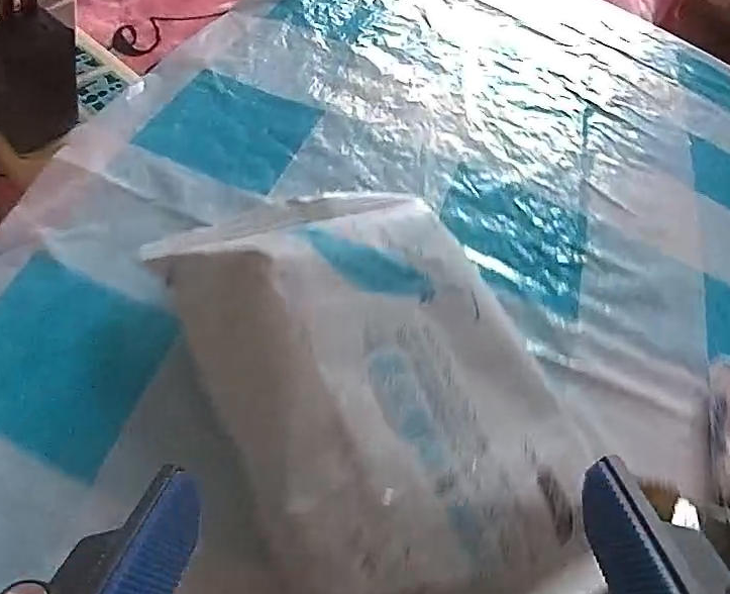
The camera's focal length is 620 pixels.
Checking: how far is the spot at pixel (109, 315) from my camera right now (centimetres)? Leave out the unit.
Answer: 16.8
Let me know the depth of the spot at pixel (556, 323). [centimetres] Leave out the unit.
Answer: 19.9
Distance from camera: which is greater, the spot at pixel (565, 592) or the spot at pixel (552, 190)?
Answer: spot at pixel (552, 190)
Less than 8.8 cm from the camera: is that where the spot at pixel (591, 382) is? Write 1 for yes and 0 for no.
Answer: 0
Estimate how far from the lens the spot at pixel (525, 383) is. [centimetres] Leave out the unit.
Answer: 16.0
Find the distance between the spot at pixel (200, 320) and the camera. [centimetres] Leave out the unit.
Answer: 15.6
